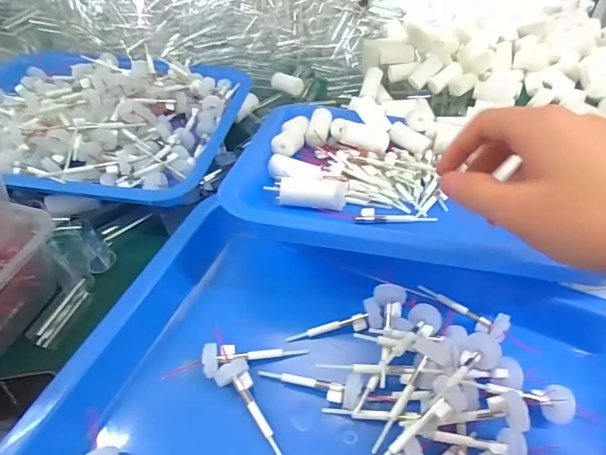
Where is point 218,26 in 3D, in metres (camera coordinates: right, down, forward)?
(-0.118, -0.283, 0.602)

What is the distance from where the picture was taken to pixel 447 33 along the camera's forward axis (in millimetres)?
533

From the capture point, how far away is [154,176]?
1.227 feet

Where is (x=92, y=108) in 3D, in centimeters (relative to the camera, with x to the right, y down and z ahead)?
(-19.1, -10.8, 39.8)

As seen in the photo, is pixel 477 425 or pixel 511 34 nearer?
pixel 477 425

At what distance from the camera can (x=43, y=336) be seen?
0.299m

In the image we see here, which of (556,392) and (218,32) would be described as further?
(218,32)

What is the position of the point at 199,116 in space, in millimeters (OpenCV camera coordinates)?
(-104, -112, 433)

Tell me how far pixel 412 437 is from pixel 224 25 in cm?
57.6

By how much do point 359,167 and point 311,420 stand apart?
19.3 centimetres

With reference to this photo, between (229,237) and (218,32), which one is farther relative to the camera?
(218,32)

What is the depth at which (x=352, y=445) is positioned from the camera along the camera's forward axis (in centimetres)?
24.1

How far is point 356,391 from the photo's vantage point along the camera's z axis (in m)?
0.246

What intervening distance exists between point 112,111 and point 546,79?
20.16 inches

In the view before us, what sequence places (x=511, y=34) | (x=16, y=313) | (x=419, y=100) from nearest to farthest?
(x=16, y=313) → (x=419, y=100) → (x=511, y=34)

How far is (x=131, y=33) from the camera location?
0.576 m

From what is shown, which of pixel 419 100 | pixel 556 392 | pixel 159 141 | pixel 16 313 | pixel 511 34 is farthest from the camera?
pixel 511 34

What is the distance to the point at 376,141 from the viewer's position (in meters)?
0.371

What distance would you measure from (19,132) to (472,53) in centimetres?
48.2

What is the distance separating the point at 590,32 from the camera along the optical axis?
0.551 m

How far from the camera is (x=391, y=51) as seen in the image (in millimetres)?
508

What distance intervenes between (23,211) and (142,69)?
0.198 m

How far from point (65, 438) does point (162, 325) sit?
0.266 ft
